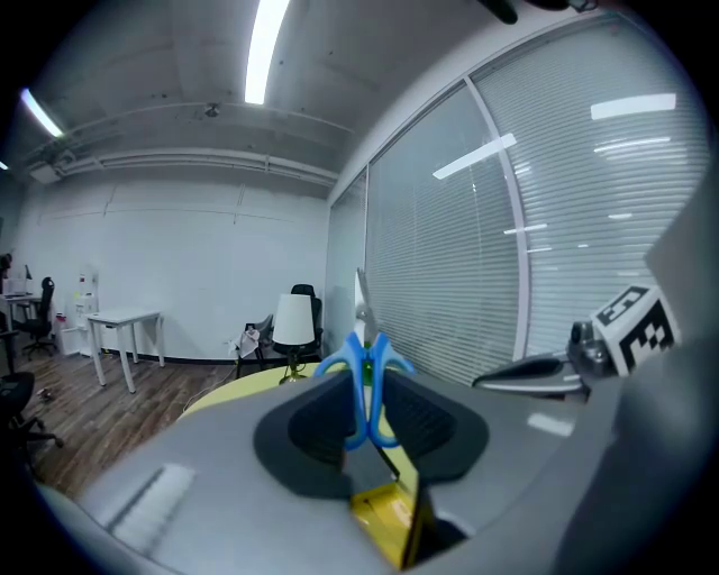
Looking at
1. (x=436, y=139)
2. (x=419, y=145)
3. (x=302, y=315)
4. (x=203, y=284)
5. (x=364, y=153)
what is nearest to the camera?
(x=302, y=315)

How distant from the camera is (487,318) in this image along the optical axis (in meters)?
0.559

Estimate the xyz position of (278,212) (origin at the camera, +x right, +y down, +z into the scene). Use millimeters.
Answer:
(-1239, -1100, 2252)

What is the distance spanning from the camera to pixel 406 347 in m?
0.935

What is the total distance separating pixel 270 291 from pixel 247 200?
4.536 ft

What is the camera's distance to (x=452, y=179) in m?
0.695

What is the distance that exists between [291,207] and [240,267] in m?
1.164

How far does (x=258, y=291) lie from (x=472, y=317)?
241.5 centimetres

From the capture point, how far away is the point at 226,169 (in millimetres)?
1829

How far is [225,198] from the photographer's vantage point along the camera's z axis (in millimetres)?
1869

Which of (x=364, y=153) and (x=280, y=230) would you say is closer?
(x=364, y=153)

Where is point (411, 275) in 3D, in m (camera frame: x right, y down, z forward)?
(0.282, -0.062, 0.932)

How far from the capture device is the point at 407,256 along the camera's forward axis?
0.975 m

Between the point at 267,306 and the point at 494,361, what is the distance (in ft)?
8.122

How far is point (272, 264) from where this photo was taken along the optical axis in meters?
2.226

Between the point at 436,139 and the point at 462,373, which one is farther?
the point at 436,139

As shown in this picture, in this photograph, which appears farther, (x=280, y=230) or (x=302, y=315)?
(x=280, y=230)

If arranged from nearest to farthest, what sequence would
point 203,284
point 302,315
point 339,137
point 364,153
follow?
point 302,315 < point 364,153 < point 203,284 < point 339,137

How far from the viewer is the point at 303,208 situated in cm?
243.8

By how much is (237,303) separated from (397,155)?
2.483 m

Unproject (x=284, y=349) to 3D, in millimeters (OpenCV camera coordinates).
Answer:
(-878, 723, 1776)

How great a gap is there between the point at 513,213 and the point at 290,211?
2.635 metres

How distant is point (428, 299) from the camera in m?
0.822
